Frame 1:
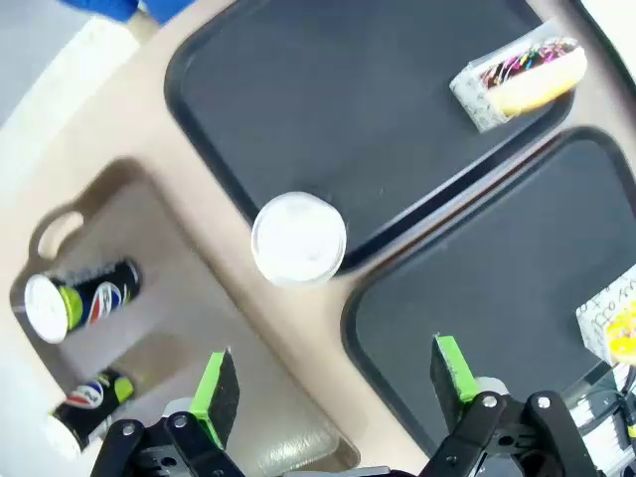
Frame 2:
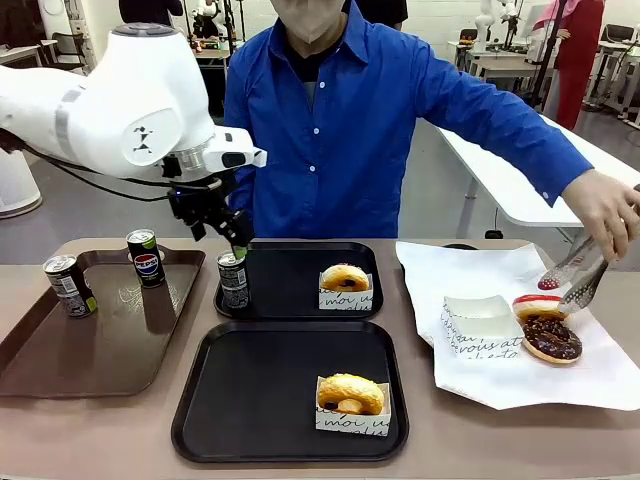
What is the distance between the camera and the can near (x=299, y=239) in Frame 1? approximately 19.1 cm
